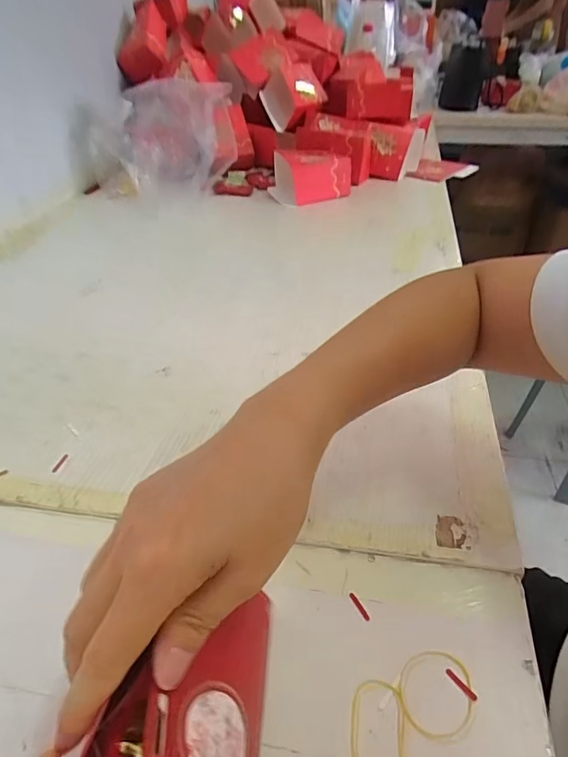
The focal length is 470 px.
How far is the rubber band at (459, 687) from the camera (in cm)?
24.2
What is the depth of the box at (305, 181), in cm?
86.3
